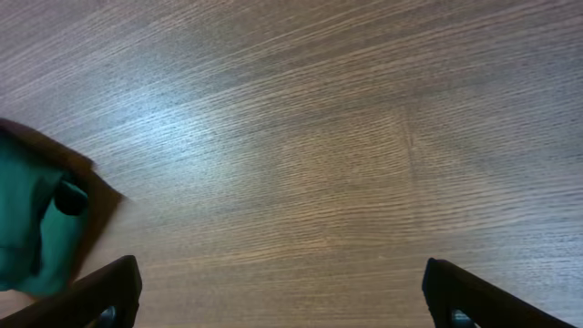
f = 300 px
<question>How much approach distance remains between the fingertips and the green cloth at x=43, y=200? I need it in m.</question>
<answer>0.175 m in the pointing direction.</answer>
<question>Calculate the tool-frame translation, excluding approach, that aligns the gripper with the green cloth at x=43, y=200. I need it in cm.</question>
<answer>Move 24.5 cm left and 8.3 cm down.</answer>
